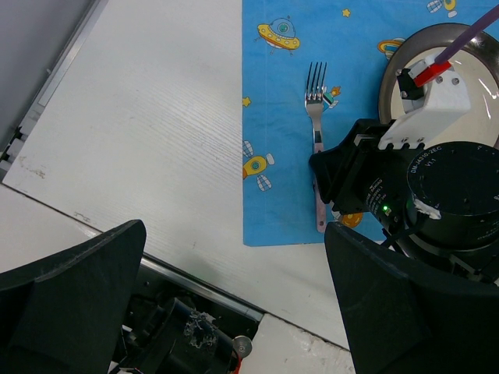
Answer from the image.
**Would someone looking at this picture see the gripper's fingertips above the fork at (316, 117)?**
No.

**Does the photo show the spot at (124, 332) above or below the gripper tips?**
Below.

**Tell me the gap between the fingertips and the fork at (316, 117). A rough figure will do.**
Around 284 mm.

